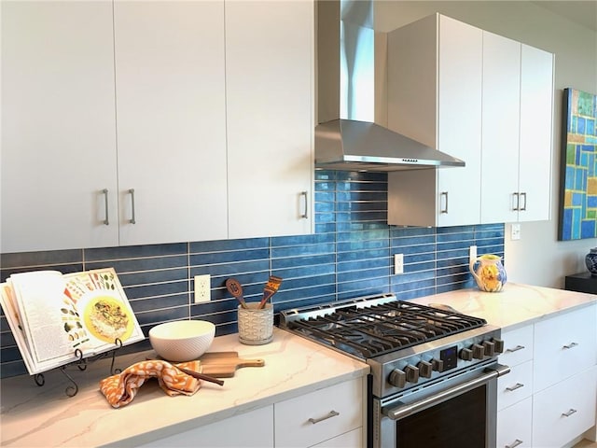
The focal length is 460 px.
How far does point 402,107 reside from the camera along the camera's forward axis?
8.09 ft

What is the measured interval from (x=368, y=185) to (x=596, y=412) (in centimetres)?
207

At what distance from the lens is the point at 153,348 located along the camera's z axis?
1.79 m

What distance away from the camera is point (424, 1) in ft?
8.93

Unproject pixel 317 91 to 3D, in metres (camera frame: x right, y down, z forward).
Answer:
(0.10, -0.66, 2.29)

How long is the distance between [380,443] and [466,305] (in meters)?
1.15

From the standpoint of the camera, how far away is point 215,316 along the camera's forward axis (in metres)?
2.05

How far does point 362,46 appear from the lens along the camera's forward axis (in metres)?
2.24

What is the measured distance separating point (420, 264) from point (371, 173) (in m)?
0.68

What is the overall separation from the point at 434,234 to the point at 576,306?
863mm

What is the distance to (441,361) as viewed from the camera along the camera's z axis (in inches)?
73.2

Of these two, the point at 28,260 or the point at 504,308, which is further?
the point at 504,308

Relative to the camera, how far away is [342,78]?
2182 mm

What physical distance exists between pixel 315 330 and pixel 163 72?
3.99 feet

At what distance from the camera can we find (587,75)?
3.91m

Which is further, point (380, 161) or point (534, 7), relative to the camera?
point (534, 7)

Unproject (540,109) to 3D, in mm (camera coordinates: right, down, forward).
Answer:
(1493, -705, 2814)

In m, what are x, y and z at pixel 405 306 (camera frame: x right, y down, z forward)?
(0.58, 0.45, 2.48)

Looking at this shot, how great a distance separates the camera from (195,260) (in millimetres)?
1978

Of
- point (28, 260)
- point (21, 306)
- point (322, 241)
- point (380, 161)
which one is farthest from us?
point (322, 241)

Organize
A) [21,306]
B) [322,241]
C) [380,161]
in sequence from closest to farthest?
[21,306] < [380,161] < [322,241]

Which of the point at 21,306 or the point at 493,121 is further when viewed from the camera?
the point at 493,121

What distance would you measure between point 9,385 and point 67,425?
432 millimetres
